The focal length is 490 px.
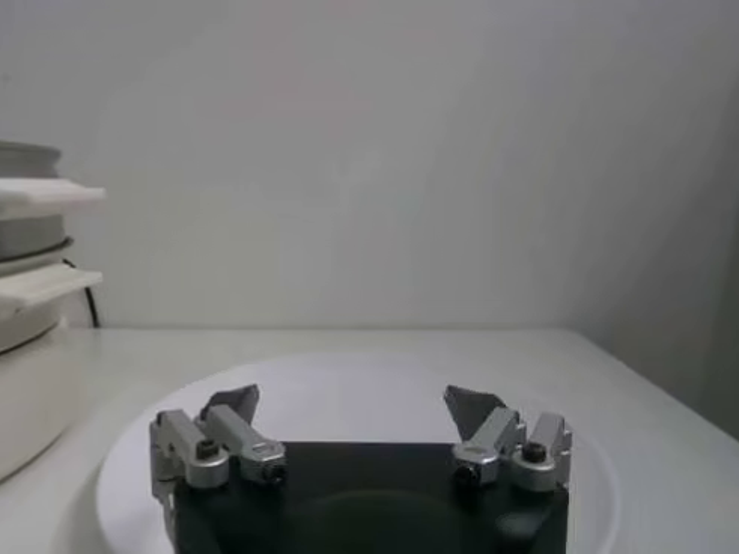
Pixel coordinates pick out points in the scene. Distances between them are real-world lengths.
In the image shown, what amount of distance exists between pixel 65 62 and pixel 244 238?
1.006 ft

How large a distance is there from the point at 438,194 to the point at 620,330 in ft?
0.98

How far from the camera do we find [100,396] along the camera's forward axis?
44.0cm

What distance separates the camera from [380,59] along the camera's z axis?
22.72 inches

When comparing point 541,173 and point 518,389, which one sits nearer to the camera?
point 518,389

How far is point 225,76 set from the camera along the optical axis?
581 millimetres

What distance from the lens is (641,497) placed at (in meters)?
0.33

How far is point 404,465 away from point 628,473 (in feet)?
0.87

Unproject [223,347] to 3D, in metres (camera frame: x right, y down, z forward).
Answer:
(-0.176, 0.084, 0.578)

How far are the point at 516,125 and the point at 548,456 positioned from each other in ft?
1.70

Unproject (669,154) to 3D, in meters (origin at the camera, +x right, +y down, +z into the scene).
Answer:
(0.355, -0.146, 0.614)

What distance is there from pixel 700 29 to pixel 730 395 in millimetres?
461

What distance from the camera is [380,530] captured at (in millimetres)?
125

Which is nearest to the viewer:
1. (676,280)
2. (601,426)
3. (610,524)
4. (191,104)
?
(610,524)

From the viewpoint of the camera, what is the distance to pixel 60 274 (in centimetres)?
31.8

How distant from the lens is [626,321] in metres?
0.66

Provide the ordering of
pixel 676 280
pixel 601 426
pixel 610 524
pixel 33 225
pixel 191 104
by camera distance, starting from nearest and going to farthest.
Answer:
pixel 610 524 → pixel 33 225 → pixel 601 426 → pixel 191 104 → pixel 676 280

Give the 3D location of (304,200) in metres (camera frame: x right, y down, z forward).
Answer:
(-0.082, -0.095, 0.612)

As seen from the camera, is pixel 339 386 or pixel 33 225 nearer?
pixel 33 225

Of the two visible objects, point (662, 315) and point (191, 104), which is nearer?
point (191, 104)

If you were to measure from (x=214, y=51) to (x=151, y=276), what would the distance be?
291 mm

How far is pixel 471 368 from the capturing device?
1.733 ft

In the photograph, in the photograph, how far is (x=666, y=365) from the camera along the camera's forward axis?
2.219 ft
